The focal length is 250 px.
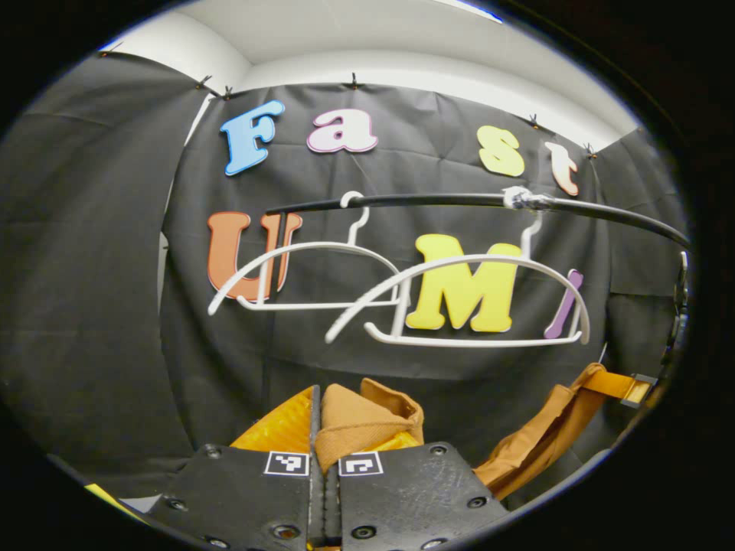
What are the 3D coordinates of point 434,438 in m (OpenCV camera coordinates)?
(0.248, 0.592, 0.613)

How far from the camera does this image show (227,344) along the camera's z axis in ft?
2.083

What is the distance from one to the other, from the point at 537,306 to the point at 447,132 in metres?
0.684

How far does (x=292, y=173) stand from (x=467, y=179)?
0.535m

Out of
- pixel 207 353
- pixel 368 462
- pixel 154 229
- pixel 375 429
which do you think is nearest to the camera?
pixel 368 462

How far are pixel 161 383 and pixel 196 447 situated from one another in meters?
0.448

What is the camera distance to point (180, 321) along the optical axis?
0.637 m

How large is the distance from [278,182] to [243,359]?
0.633 metres

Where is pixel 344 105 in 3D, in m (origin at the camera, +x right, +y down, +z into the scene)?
(-0.047, -0.679, 0.666)

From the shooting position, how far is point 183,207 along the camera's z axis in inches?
23.97

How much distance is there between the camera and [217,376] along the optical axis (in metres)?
0.648

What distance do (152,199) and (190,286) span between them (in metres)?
0.353

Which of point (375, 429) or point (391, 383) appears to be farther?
point (391, 383)

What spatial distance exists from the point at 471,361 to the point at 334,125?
93.0 cm

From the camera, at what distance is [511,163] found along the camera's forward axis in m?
0.655

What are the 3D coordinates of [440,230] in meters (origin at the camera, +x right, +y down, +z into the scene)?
(0.209, -0.142, 0.661)

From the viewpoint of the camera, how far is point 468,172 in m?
0.654

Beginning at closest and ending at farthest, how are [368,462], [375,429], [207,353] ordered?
[368,462] < [375,429] < [207,353]

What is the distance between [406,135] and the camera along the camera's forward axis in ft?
2.176

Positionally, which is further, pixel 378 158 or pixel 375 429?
pixel 378 158

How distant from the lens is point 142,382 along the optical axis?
45.4 cm

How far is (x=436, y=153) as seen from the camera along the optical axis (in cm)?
65.6

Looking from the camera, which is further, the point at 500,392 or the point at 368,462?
the point at 500,392
